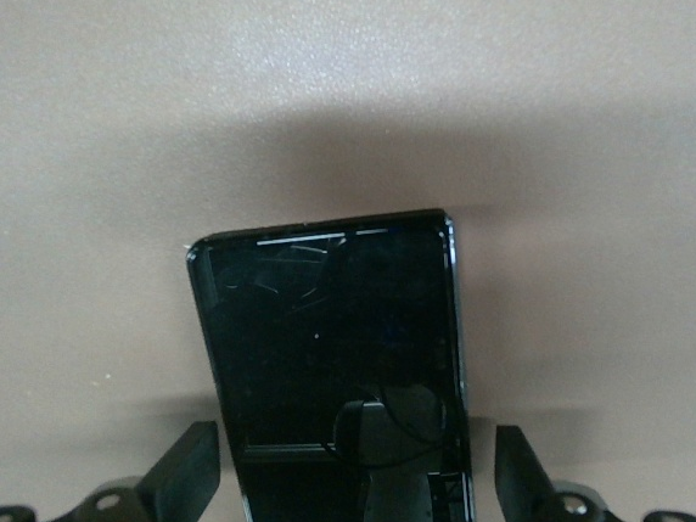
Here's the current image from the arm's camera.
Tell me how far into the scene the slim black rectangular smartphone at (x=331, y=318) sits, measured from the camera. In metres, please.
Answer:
Approx. 0.126 m
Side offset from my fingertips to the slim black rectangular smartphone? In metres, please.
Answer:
0.006 m left
